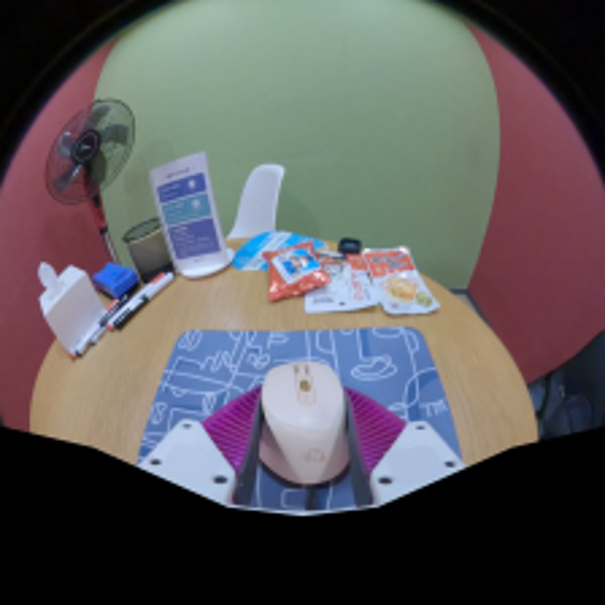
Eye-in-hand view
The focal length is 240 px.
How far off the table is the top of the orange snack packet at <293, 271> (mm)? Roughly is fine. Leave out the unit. 33
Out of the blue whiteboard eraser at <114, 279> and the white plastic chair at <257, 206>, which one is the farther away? white plastic chair
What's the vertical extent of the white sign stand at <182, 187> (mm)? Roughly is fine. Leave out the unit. 188
